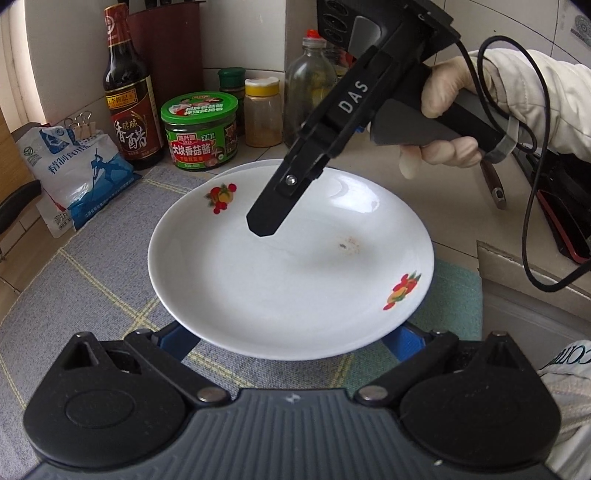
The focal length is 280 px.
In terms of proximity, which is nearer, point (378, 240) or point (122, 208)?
point (378, 240)

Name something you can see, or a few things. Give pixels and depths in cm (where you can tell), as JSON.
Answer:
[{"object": "black cable", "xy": [528, 214]}, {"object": "pale glove", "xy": [449, 92], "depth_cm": 13.2}, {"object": "cream sleeve", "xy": [568, 101]}, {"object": "fruit-print plate", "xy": [292, 259], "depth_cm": 18.3}]

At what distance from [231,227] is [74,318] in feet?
0.569

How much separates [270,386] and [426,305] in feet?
0.477

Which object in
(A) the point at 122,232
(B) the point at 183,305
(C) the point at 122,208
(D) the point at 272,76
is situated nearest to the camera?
(B) the point at 183,305

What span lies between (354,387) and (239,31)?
0.461m

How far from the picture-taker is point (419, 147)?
17.5 centimetres

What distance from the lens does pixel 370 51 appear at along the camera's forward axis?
0.109 metres

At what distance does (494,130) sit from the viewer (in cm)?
14.9

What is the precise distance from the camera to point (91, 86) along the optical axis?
0.924 ft

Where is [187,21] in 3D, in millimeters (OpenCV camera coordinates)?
(-151, -324, 273)

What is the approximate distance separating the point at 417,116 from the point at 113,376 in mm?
208

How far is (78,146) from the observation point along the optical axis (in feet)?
0.846

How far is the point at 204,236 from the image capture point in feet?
0.606

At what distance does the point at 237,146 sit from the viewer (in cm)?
38.4

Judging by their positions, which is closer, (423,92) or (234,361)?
(423,92)

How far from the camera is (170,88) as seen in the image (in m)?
0.322

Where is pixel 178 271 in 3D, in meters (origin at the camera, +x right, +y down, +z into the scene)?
(-0.066, 0.014, 0.149)
